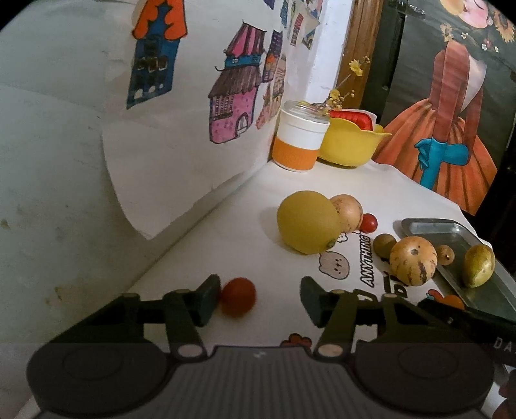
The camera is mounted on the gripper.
The true width of the lemon at pixel [309, 221] is 0.053 metres.
The z-distance from the camera to the steel tray at pixel [438, 230] is 0.319 metres.
In the real scene, the small brown nut-like fruit at pixel [445, 252] and the red cherry tomato at pixel [370, 223] are separated by 0.115 metres, point to point.
